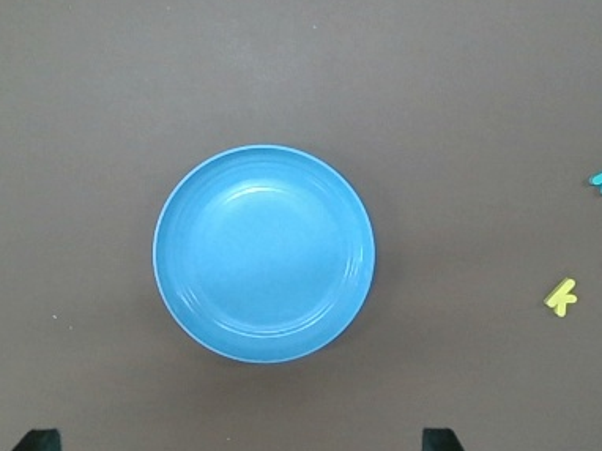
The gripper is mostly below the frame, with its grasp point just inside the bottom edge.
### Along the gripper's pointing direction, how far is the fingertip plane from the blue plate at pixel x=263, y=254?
0.398 metres.

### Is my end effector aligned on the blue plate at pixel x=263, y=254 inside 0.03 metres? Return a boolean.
True

